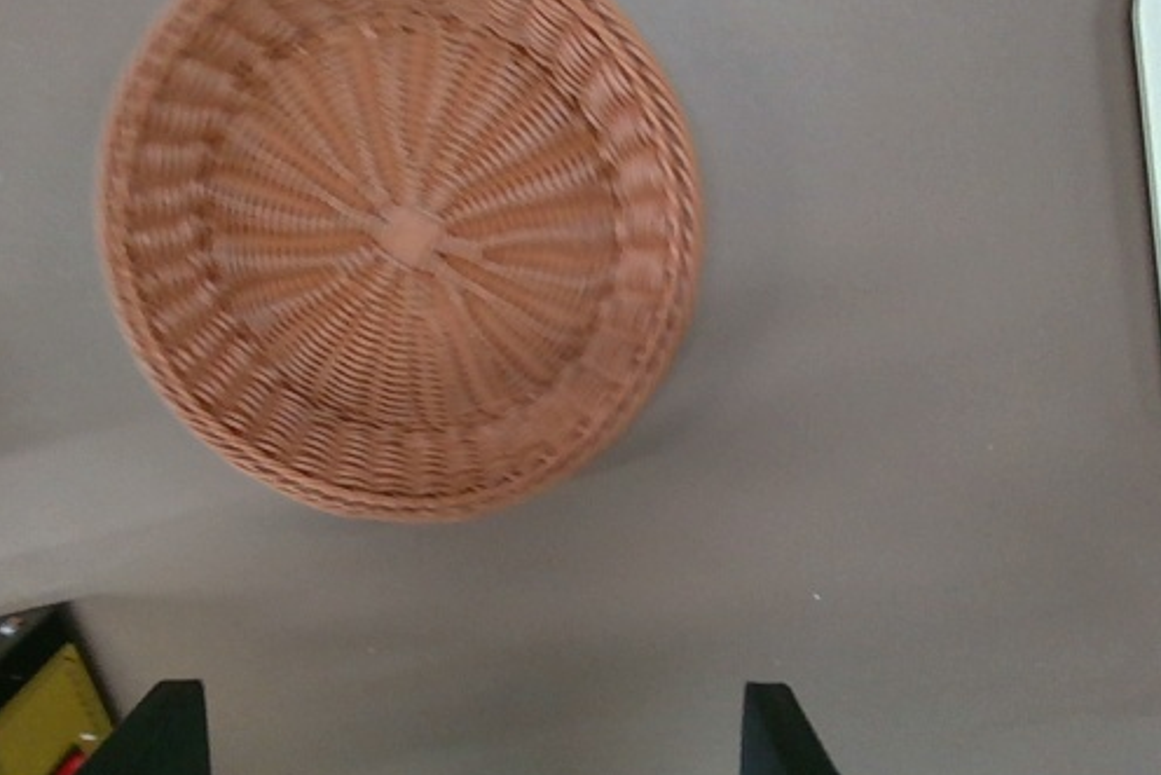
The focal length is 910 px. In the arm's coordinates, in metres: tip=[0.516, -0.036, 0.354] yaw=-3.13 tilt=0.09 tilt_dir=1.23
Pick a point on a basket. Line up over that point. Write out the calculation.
Basket: at (399, 209)
Spot straight below the gripper: (542, 345)
Gap right in the picture ≈ -0.074 m
Gap up in the picture ≈ 0.074 m
Picture right, in the arm's axes = (cos(yaw), sin(yaw)) = (cos(-3.13), sin(-3.13)) = (-1.000, -0.012)
Picture up, in the arm's axes = (-sin(yaw), cos(yaw)) = (0.012, -1.000)
Move = gap right × picture right + gap up × picture up = -0.074 × (-1.000, -0.012) + 0.074 × (0.012, -1.000) = (0.075, -0.073) m
New position = tip + move = (0.516, -0.036) + (0.075, -0.073) = (0.591, -0.109) m
Distance to move = √(0.075² + (-0.073)²) = 0.105 m
Lined up before moving (within 0.02 m)? 0.105 ≥ 0.02, so no
